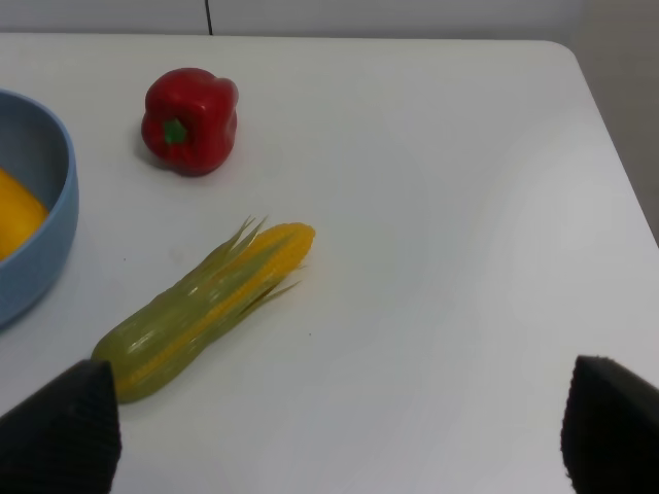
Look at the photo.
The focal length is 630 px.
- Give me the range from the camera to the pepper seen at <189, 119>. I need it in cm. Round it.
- 50 cm
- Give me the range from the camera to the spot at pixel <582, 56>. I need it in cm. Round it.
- 71 cm
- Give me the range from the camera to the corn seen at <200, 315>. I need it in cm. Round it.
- 41 cm
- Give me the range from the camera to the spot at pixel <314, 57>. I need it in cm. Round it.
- 65 cm
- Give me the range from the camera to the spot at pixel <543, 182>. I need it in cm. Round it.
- 55 cm
